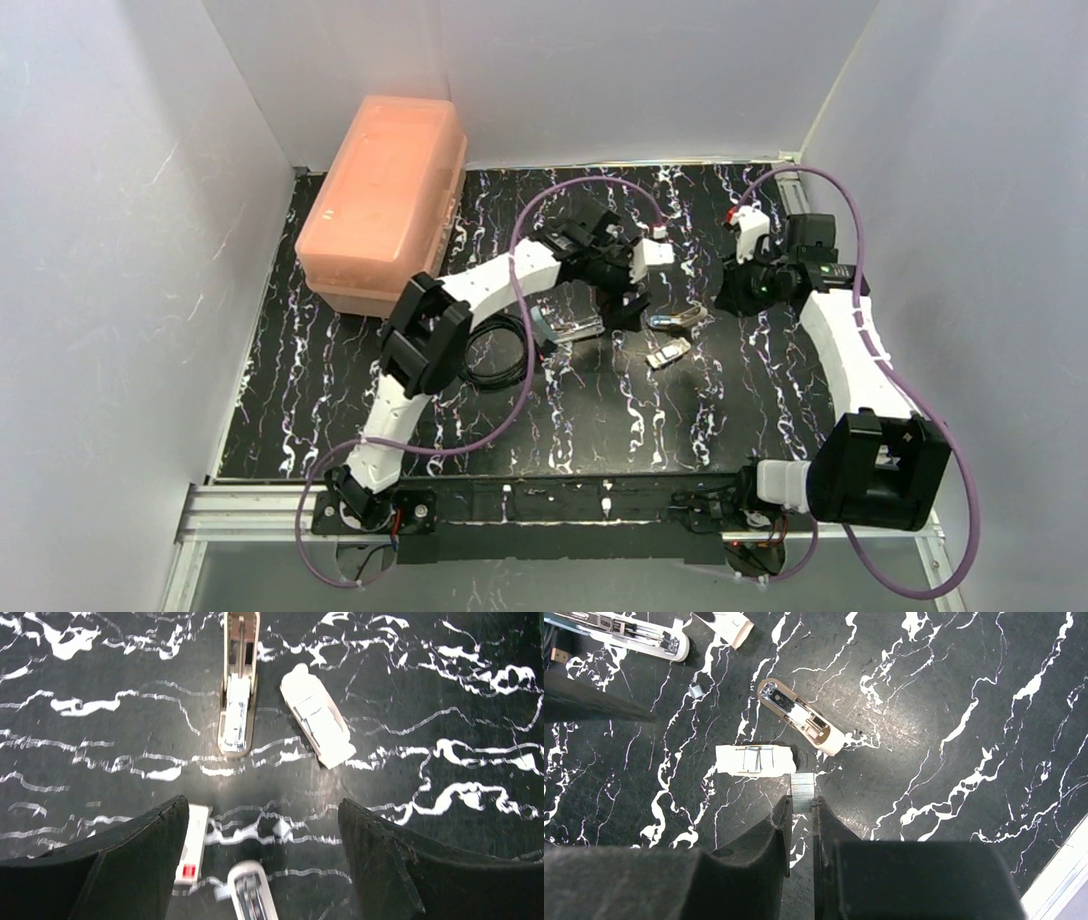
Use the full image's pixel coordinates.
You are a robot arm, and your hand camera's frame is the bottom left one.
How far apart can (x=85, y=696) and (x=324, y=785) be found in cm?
20.6

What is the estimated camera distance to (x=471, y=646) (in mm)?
247

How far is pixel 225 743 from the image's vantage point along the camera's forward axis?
21.5 cm

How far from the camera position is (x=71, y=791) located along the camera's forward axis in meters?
0.21

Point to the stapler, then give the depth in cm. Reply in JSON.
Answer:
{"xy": [238, 696], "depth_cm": 20.9}

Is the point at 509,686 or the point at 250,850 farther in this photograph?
the point at 509,686

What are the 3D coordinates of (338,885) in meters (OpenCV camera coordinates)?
(0.060, 0.096, 0.228)

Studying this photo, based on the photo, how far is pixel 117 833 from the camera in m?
0.09

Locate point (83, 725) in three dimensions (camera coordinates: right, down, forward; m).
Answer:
(-0.146, -0.034, 0.218)

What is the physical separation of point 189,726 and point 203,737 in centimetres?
1.5

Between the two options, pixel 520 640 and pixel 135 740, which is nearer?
pixel 135 740

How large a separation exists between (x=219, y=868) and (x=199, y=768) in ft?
0.27

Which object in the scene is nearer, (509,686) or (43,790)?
(43,790)

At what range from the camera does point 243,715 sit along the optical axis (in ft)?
0.70

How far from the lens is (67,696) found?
0.22m

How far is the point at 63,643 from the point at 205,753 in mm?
144

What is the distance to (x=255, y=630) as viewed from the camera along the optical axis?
17.6cm

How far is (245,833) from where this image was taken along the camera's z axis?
224 millimetres
